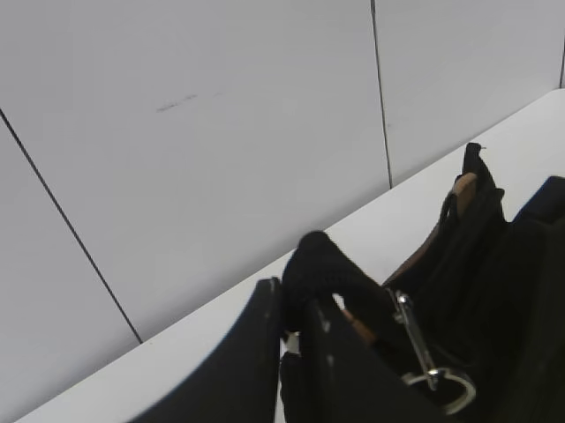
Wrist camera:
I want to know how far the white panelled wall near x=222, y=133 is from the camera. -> 45.4 cm.
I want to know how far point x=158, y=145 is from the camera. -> 42.1 cm.
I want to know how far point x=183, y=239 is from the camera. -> 47.7 cm.
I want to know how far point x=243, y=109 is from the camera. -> 45.7 cm.
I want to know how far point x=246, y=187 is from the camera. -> 49.9 cm.
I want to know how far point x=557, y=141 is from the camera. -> 63.0 cm.
